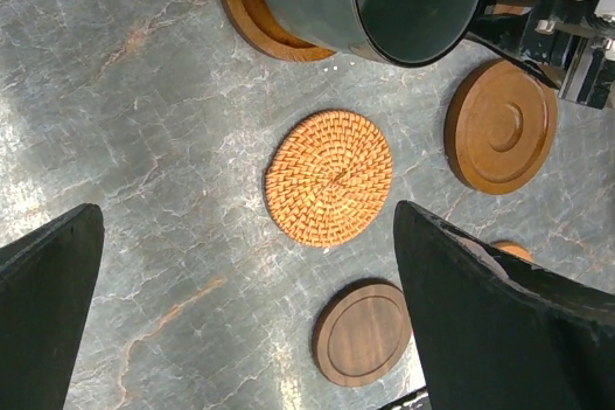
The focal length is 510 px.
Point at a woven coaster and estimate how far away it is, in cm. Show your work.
Pixel: (328, 179)
Opposite edges: (281, 227), (378, 130)
Apparent span = √((378 − 281)² + (227 − 130)²) = 137 px
Real span ≈ 9.9 cm
Depth = focal length × real span ÷ apparent span = 510 × 9.9 ÷ 137 = 36.9 cm
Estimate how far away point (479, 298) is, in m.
0.093
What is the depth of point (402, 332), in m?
0.409
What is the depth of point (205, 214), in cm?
33.2
